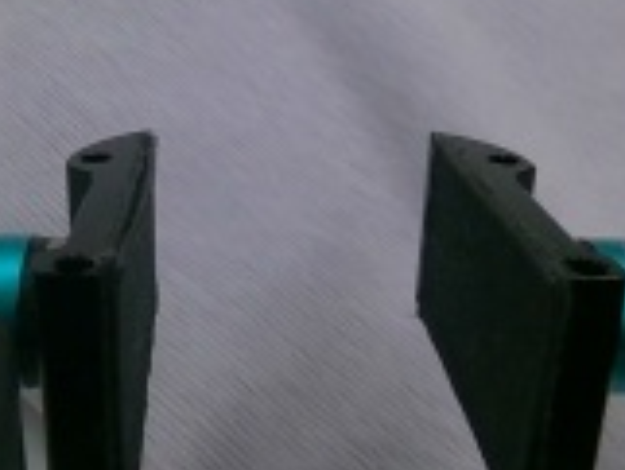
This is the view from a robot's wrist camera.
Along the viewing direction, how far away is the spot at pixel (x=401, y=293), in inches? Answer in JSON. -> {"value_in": 5.7}
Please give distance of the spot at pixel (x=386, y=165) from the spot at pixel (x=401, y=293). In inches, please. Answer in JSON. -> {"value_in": 1.0}
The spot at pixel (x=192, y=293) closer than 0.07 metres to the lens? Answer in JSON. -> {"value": false}
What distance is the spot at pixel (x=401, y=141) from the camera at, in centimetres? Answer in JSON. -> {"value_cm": 15.9}
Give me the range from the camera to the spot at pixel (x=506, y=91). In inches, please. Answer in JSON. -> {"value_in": 6.7}
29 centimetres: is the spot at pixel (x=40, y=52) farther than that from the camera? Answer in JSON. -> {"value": false}
